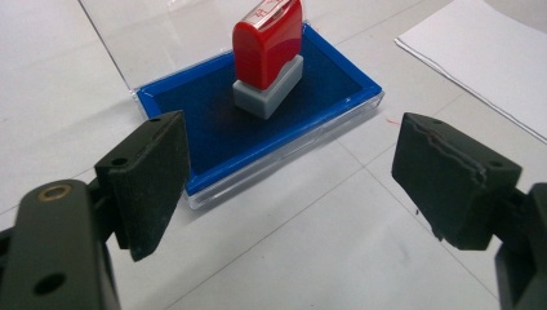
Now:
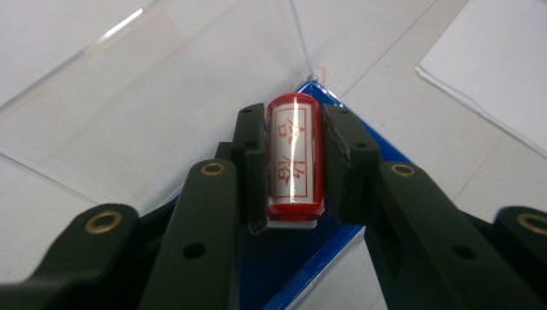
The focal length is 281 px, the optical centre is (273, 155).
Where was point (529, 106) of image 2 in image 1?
[487, 76]
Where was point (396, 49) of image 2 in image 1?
[381, 26]
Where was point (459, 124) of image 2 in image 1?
[426, 80]
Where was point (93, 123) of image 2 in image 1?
[118, 34]
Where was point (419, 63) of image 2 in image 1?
[398, 37]
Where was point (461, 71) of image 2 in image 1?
[432, 46]
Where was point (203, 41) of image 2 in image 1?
[225, 0]
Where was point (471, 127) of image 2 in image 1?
[436, 83]
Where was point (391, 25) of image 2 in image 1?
[379, 11]
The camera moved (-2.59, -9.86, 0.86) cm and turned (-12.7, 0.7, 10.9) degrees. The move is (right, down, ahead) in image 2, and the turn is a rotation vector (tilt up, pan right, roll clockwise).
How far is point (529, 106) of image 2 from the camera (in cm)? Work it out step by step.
Match in image 1: (487, 76)
Lens distortion: small
With the camera's turn undone = (487, 76) rotated by (12.7, -0.7, -10.9) degrees = (478, -40)
Disparity in y = -40 - 106 = -146 px
Pixels from centre = -40 - 155 = -195 px
Depth = (focal length * move down - pixels from centre * move ahead) / disparity = (281 * (-9.86) - (-195) * 0.86) / (-146) = (-2770.66 - (-167.7)) / (-146) = -2602.96 / (-146) = 17.8 cm
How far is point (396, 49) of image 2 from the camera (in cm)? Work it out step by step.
Match in image 1: (381, 26)
Lens distortion: small
With the camera's turn undone = (381, 26) rotated by (12.7, -0.7, -10.9) degrees = (357, -80)
Disparity in y = -80 - 49 = -129 px
Pixels from centre = -80 - 155 = -235 px
Depth = (focal length * move down - pixels from centre * move ahead) / disparity = (281 * (-9.86) - (-235) * 0.86) / (-129) = (-2770.66 - (-202.1)) / (-129) = -2568.56 / (-129) = 19.9 cm
